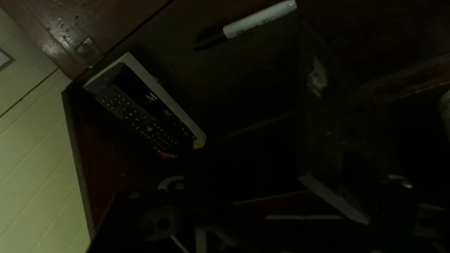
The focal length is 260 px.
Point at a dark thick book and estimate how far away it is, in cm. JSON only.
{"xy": [165, 94], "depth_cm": 41.5}
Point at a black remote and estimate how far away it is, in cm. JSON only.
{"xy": [136, 116], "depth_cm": 40.3}
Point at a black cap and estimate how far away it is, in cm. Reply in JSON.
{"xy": [211, 40], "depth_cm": 32.6}
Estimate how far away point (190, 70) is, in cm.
38.7
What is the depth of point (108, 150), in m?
0.45
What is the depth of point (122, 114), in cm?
40.3
